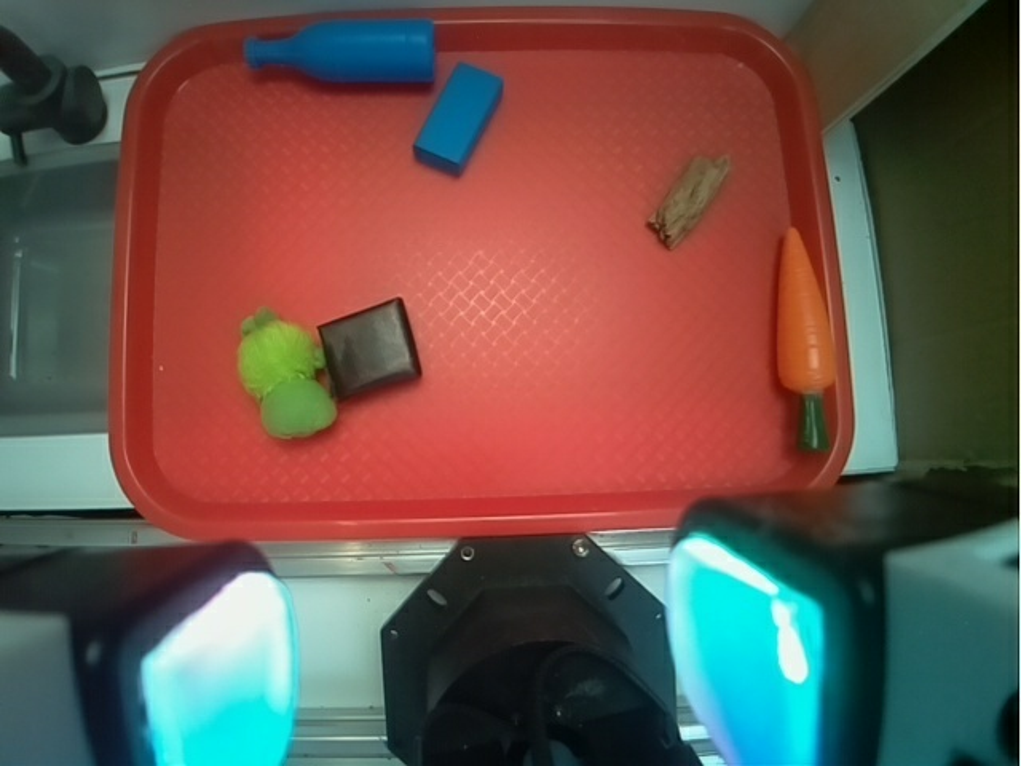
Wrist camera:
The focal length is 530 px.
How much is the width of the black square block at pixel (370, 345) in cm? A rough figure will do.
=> 5 centimeters
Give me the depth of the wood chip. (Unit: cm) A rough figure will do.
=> 31 centimeters
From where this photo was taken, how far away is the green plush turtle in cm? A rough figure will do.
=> 28 centimeters
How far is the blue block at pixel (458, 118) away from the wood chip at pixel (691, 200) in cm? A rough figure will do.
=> 15 centimeters
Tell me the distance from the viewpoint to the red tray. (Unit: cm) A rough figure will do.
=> 30 centimeters
